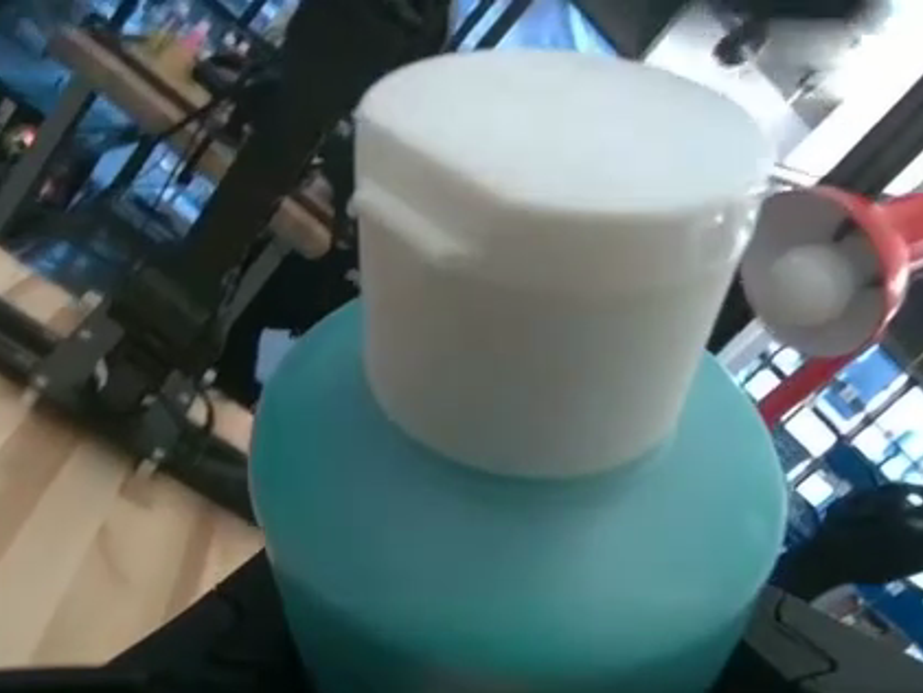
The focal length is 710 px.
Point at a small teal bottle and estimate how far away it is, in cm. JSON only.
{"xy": [518, 481], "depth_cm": 5.5}
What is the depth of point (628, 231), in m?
0.041
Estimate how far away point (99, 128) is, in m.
2.343
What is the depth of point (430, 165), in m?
0.044
